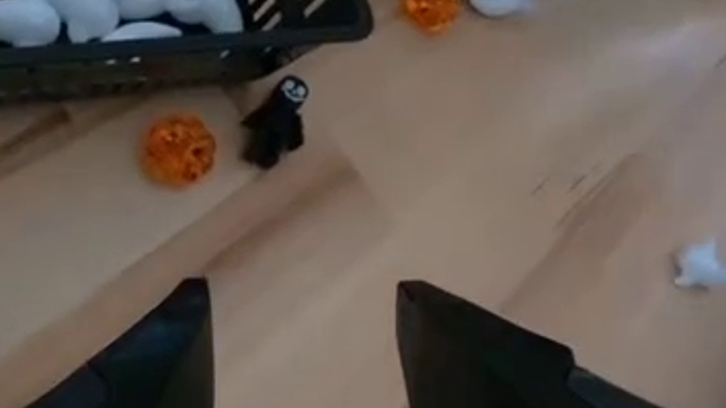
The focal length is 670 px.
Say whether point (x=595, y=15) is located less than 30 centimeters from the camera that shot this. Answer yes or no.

no

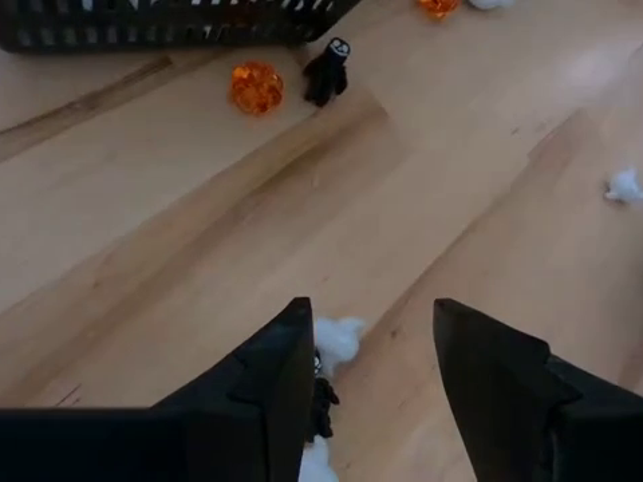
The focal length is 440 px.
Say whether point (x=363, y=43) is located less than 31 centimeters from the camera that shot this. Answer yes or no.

yes

